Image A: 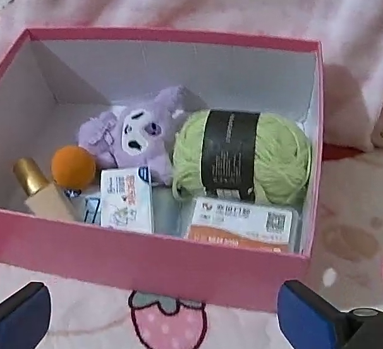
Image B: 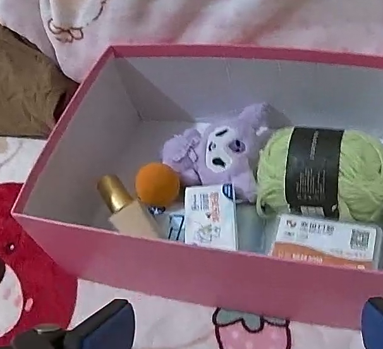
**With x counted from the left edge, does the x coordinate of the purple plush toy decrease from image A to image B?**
no

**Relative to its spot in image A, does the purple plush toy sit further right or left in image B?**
right

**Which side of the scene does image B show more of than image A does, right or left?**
left

